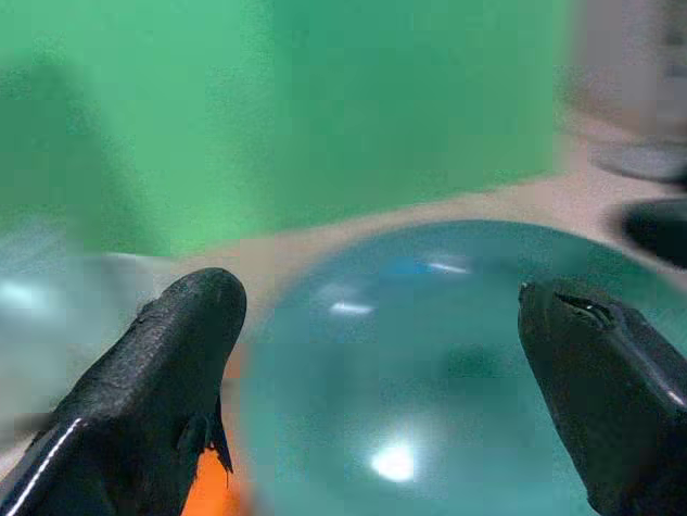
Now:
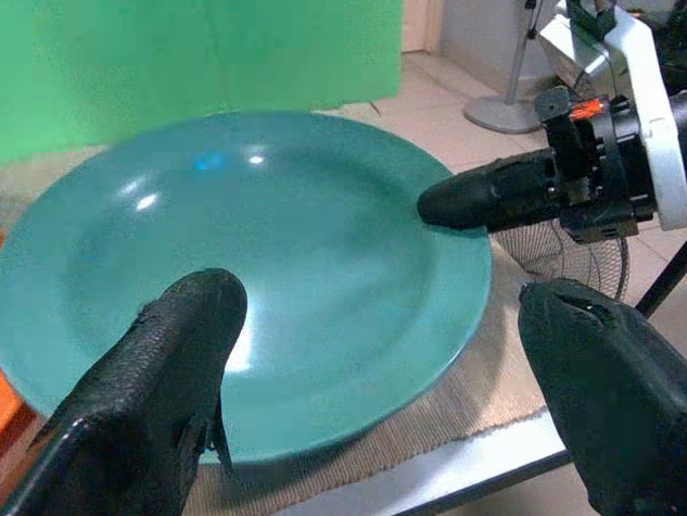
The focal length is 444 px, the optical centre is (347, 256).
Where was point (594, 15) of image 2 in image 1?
out of view
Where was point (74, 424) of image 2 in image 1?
on the gripper
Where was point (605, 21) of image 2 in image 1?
out of view
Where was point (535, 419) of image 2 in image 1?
out of view
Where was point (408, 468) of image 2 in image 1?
out of view
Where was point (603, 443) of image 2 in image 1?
on the gripper
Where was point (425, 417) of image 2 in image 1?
out of view
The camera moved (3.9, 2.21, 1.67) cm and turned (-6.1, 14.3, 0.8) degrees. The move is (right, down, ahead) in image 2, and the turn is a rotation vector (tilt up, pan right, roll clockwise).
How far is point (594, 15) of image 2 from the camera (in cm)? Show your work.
Match in image 1: out of view, so can't triangulate
Depth by eye ≈ 17.7 cm
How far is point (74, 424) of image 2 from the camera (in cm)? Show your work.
Match in image 1: it moves with the camera, so can't triangulate
Depth by eye ≈ 5.5 cm
